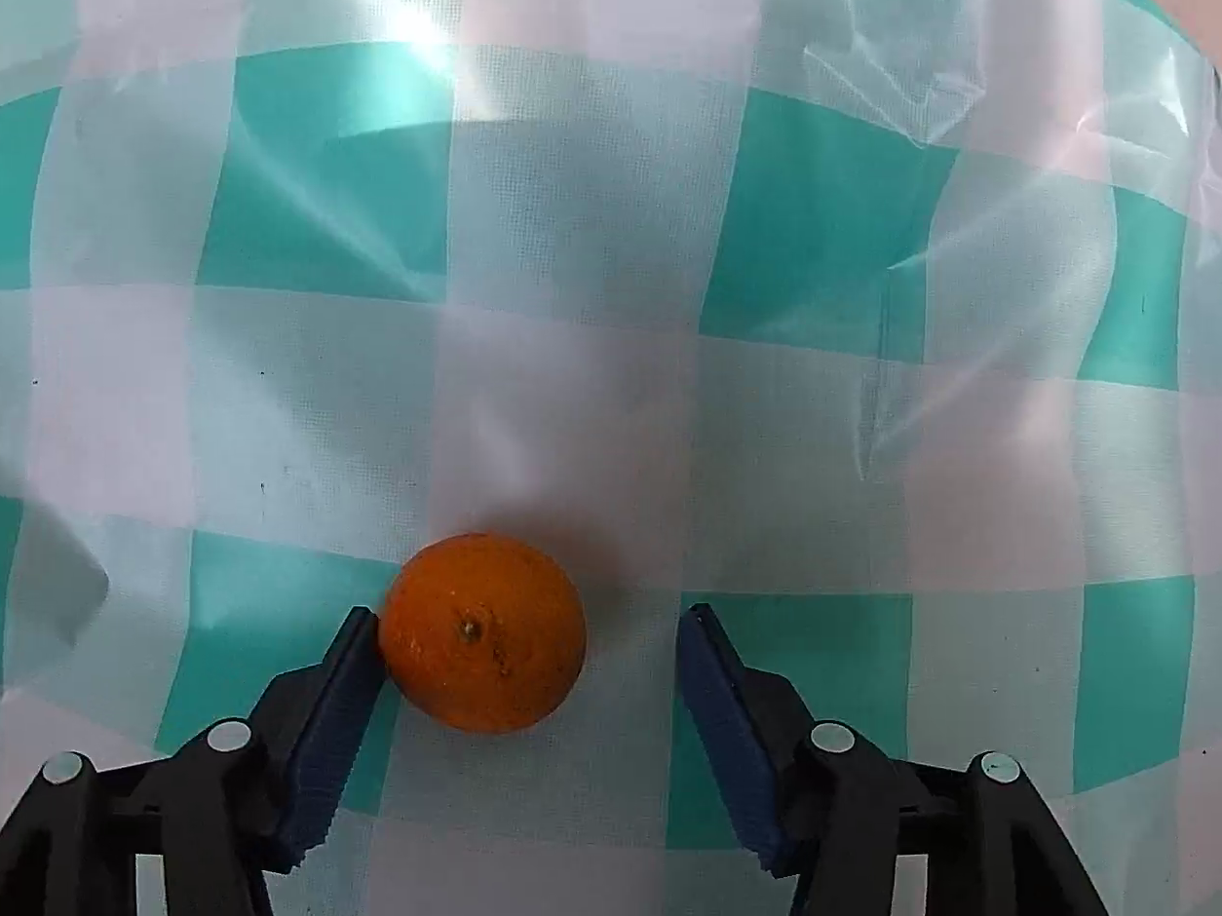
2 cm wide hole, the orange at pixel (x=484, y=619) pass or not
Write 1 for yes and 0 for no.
0
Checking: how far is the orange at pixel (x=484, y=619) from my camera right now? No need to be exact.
10 cm
